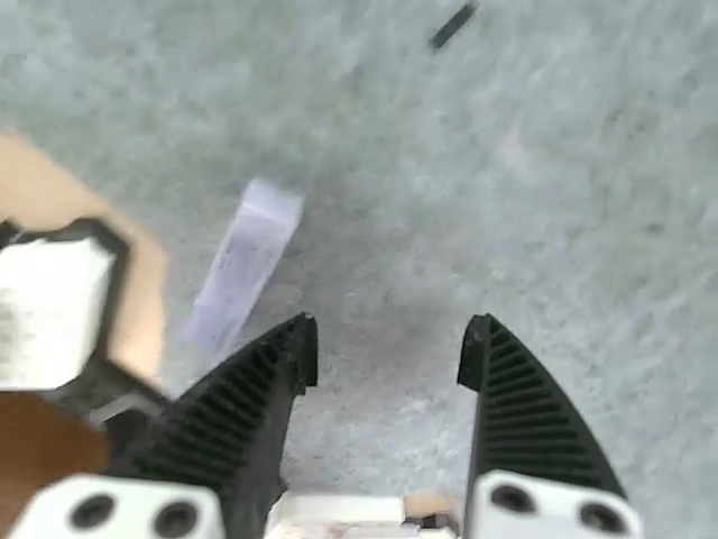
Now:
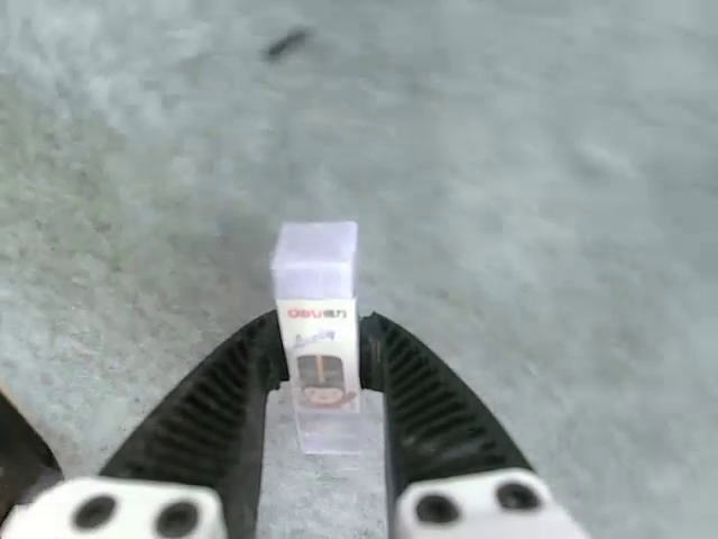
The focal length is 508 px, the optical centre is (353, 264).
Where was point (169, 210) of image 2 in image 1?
[353, 229]
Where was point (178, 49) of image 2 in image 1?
[336, 66]
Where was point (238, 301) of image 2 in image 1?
[435, 296]
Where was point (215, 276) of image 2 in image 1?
[408, 278]
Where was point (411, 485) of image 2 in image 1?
on the gripper
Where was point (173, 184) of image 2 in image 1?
[352, 203]
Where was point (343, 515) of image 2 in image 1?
hidden
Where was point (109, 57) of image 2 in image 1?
[268, 99]
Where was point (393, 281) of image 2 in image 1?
[602, 229]
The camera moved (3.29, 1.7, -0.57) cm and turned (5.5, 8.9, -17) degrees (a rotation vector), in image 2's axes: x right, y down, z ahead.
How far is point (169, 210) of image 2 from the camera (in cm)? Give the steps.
Same point in image 1: (353, 229)
Lens distortion: small
Corrected for the turn = (353, 229) rotated by (-5.5, -8.9, 17) degrees = (278, 267)
Disparity in x = 278 − 169 = 109 px
Pixels from centre = 278 − 353 = -75 px
Depth = (focal length × move right − pixels from centre × move ahead) ÷ disparity = (508 × 3.29 − (-75) × (-0.57)) ÷ 109 = (1671.32 − 42.75) ÷ 109 = 1628.57 ÷ 109 = 14.9 cm
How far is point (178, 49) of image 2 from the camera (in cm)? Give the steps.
Same point in image 1: (336, 66)
Lens distortion: small
Corrected for the turn = (336, 66) rotated by (-5.5, -8.9, 17) degrees = (310, 110)
Disparity in x = 310 − 178 = 132 px
Pixels from centre = 310 − 353 = -43 px
Depth = (focal length × move right − pixels from centre × move ahead) ÷ disparity = (508 × 3.29 − (-43) × (-0.57)) ÷ 132 = (1671.32 − 24.51) ÷ 132 = 1646.81 ÷ 132 = 12.5 cm
